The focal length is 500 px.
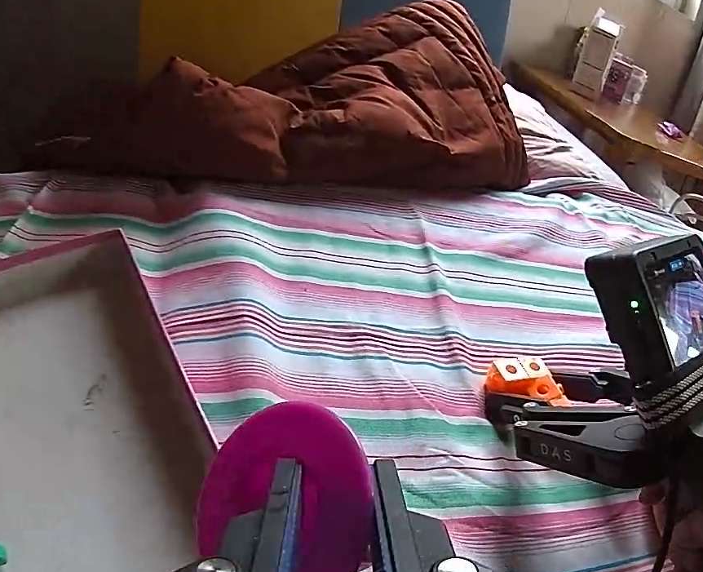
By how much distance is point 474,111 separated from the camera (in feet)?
1.80

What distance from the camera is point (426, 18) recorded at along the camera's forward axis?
640 mm

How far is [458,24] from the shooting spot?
63.5cm

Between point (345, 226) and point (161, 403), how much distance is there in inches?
9.14

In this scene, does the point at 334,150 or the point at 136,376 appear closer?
the point at 136,376

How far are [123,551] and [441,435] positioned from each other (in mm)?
180

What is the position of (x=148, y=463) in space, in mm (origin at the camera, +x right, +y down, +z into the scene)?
(-99, 85, 218)

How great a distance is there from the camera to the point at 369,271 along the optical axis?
0.38 meters

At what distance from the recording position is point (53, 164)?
427mm

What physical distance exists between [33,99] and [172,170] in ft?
2.14

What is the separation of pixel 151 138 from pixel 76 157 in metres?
0.09

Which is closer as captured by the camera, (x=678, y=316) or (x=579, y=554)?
(x=678, y=316)

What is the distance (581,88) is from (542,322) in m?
0.98

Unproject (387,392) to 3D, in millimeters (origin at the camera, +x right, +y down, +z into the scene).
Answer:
(22, 63, 290)

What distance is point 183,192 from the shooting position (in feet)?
1.36

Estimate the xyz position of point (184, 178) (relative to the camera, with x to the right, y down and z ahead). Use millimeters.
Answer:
(-150, -101, 433)

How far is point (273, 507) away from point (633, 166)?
1237mm

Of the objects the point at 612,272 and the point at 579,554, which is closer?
the point at 612,272

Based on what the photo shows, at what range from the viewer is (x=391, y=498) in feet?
0.33

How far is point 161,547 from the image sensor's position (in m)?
0.19

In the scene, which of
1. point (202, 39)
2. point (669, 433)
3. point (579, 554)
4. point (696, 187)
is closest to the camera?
point (669, 433)

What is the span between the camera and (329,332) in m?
0.32

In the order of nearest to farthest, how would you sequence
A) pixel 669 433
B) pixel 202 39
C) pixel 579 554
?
pixel 669 433 → pixel 579 554 → pixel 202 39
